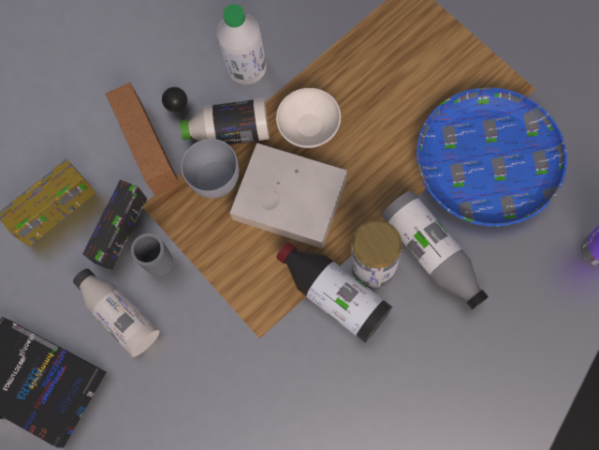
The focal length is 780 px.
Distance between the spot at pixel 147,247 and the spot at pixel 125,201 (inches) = 2.9
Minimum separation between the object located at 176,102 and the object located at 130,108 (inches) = 1.1
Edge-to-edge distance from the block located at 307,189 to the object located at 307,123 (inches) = 0.6
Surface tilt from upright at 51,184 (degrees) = 90
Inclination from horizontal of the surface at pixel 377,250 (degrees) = 0
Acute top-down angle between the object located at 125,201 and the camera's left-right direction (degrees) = 67
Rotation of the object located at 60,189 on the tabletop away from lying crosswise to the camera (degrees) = 41
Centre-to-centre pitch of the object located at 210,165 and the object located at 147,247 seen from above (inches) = 6.0
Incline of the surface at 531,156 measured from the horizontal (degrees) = 0
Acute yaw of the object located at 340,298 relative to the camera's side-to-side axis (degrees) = 39
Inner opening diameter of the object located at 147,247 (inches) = 1.5
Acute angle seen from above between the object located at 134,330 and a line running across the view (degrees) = 44
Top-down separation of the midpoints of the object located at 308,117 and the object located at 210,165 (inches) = 6.5
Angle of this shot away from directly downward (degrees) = 17
